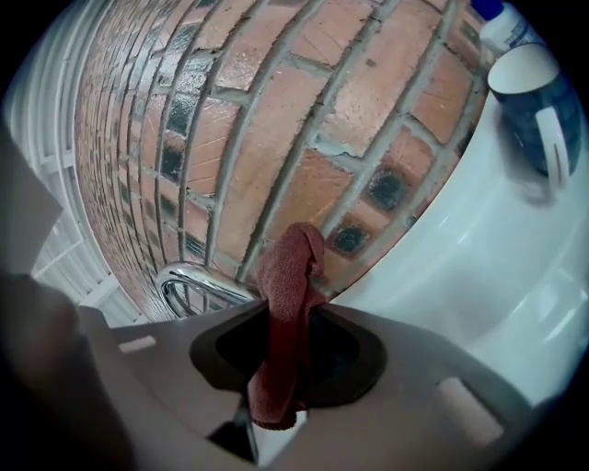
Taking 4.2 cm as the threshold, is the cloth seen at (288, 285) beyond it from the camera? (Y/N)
Y
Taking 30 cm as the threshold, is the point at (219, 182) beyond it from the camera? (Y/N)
N
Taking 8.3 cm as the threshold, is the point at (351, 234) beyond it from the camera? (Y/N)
Y
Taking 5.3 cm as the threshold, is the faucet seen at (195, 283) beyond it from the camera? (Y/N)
Y
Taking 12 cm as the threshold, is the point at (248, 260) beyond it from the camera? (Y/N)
Y
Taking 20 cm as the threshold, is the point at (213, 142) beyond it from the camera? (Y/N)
N
